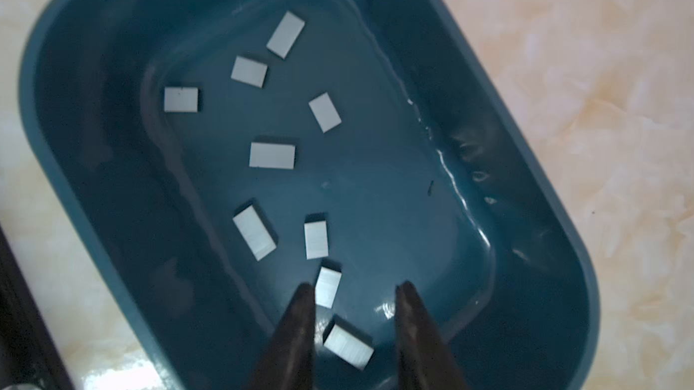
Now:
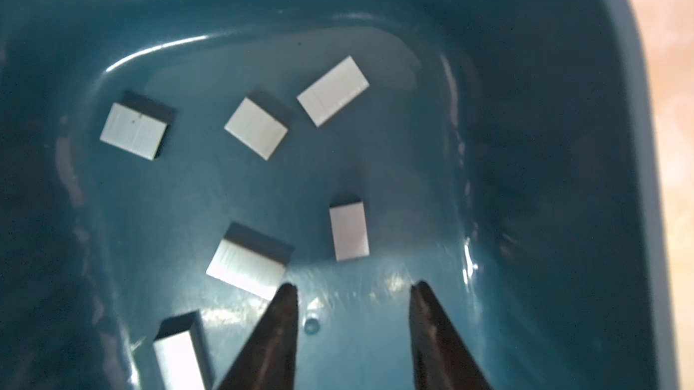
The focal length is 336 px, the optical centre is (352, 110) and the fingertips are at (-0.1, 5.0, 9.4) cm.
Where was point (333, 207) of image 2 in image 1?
[310, 101]
